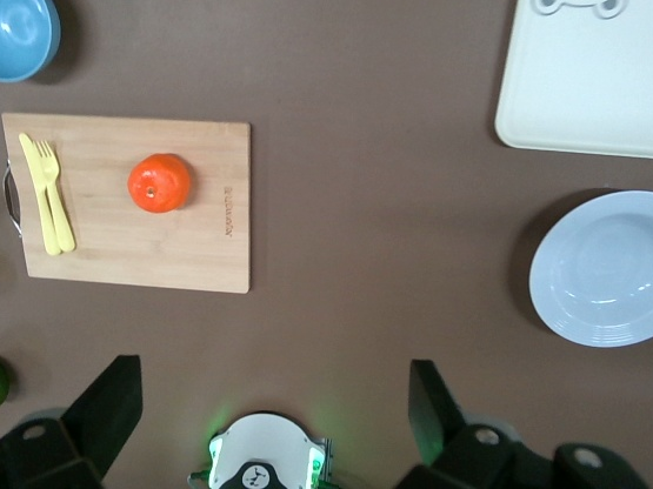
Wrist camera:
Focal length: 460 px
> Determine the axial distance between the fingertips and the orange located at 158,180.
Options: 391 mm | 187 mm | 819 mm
391 mm
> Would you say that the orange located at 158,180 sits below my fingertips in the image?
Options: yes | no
no
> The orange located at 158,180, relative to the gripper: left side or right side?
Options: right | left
left
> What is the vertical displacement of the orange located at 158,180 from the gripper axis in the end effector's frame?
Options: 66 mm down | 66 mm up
66 mm up
